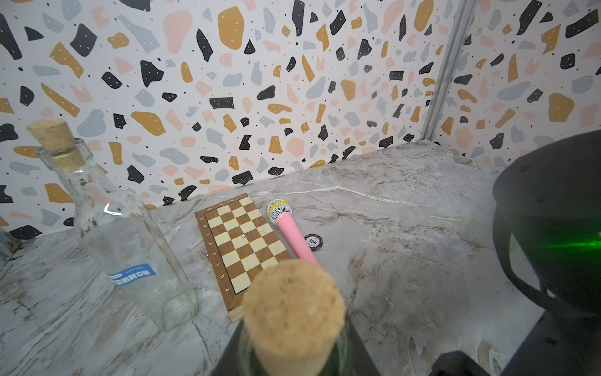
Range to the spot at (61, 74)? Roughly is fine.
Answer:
37 centimetres
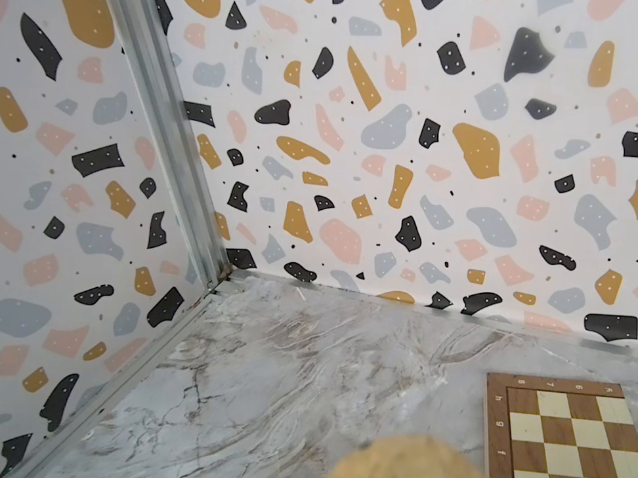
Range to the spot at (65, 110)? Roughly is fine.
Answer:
50 centimetres
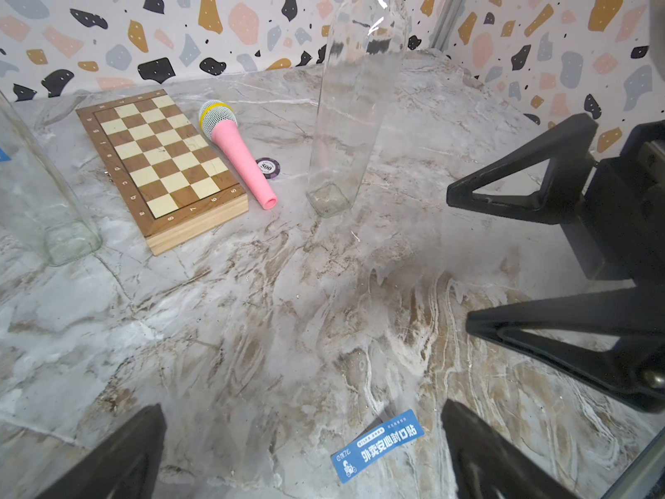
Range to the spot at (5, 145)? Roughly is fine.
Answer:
17 centimetres
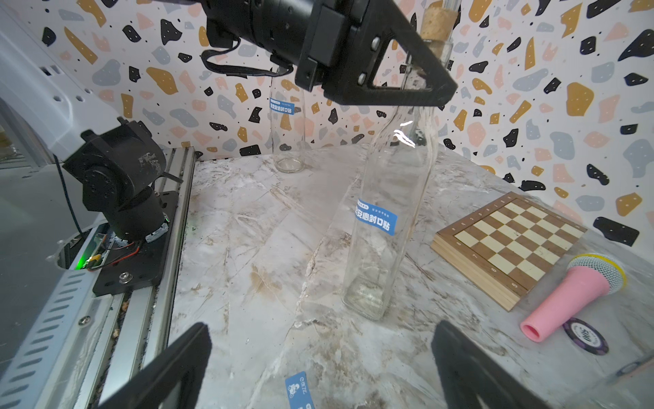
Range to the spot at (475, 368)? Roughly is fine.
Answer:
7 centimetres
